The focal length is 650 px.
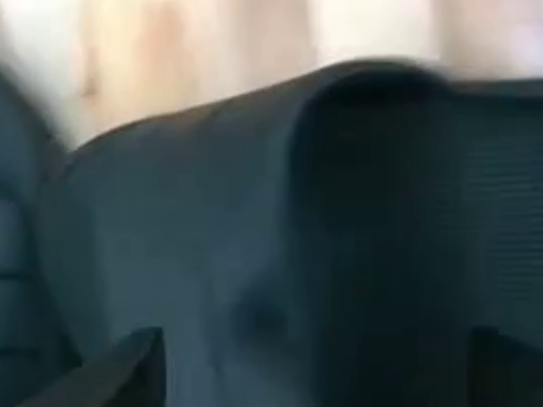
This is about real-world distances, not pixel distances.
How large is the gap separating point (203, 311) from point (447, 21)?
0.083 meters

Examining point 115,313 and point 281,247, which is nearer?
point 281,247

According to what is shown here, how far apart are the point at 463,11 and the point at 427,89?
0.065 ft

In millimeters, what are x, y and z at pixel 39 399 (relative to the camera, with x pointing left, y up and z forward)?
(29, -24, 79)

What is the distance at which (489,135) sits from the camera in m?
0.140

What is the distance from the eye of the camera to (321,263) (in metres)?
0.153

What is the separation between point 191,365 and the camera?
5.60 inches

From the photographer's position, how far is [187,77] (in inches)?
7.74

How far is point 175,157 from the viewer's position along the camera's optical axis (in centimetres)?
14.2

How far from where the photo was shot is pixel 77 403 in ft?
0.255

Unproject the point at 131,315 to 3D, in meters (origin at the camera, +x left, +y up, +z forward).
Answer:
(0.035, -0.028, 0.162)

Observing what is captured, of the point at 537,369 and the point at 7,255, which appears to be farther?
the point at 7,255

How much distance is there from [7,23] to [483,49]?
183 millimetres

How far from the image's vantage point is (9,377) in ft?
0.682

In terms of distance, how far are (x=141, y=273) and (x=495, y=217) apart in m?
0.082

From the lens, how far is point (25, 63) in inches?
9.66

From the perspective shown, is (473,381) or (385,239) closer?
(473,381)

